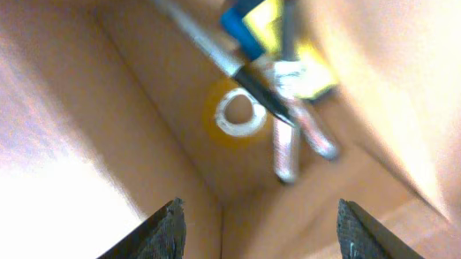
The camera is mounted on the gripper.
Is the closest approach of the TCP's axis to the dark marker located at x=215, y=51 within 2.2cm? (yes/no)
no

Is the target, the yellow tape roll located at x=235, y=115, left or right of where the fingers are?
left

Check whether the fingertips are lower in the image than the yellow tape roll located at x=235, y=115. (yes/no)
yes

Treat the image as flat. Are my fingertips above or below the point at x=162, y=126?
below

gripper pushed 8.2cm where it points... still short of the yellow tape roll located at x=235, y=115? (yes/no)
yes

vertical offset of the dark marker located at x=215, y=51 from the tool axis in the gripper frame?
2.2cm up

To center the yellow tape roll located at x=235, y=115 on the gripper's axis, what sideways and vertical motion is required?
2.3cm left, 2.9cm down

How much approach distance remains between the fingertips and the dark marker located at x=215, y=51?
roughly 13.8cm

